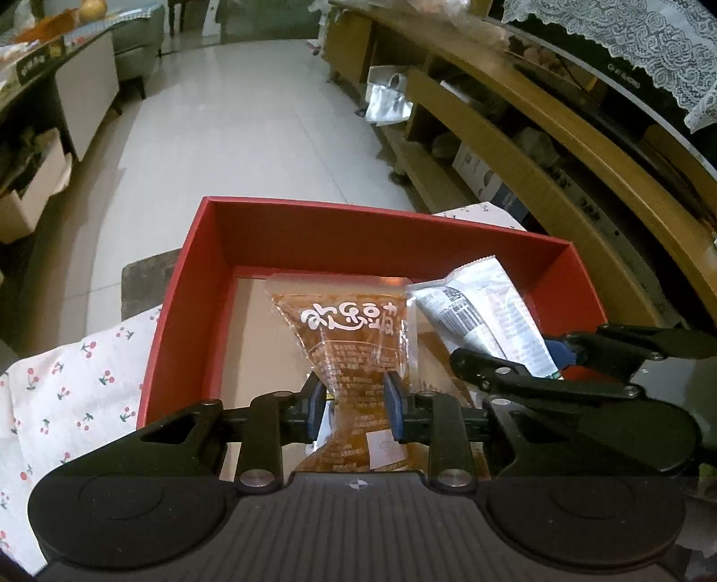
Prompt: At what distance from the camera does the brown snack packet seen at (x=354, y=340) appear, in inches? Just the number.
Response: 5.9

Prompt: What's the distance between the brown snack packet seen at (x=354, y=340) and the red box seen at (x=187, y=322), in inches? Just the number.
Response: 3.7

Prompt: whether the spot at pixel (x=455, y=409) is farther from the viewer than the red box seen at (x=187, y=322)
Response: No.

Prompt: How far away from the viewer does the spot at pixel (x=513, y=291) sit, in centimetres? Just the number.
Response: 18.7

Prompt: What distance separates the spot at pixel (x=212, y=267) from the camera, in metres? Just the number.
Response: 0.206

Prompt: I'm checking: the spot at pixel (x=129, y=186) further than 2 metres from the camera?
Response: No.

